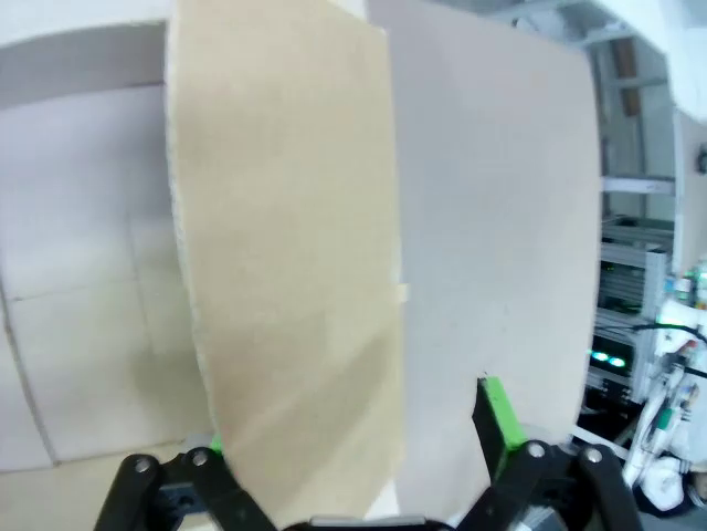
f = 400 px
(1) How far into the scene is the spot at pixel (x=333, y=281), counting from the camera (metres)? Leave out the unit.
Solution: 0.157
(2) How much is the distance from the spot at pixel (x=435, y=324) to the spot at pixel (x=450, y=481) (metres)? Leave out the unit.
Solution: 0.214
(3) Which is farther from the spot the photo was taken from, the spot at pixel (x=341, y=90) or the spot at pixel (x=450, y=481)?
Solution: spot at pixel (x=450, y=481)
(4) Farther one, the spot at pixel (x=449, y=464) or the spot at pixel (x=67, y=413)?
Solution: spot at pixel (x=449, y=464)
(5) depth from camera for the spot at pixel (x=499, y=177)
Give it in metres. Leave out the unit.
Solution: 0.366
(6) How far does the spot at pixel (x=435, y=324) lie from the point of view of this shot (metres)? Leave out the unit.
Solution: 0.358
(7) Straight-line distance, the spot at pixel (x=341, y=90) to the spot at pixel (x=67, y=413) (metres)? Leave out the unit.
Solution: 0.264
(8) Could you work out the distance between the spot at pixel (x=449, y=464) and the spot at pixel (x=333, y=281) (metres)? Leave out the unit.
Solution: 0.352
